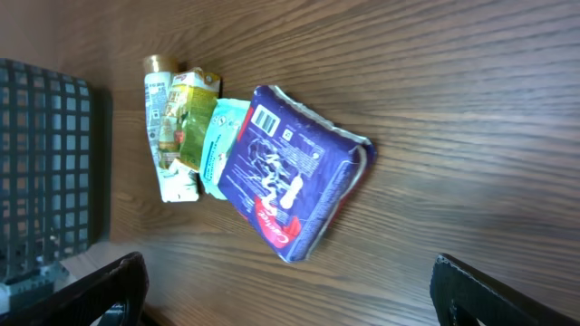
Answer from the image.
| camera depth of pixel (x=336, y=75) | 30 cm |
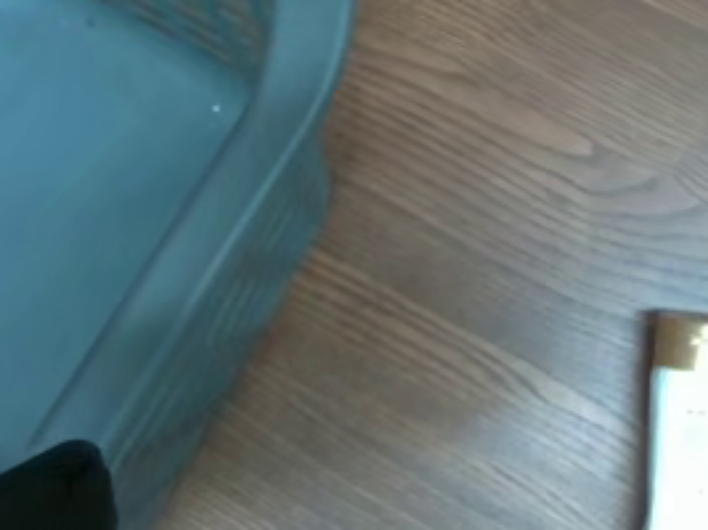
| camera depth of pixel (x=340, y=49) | 20 cm |
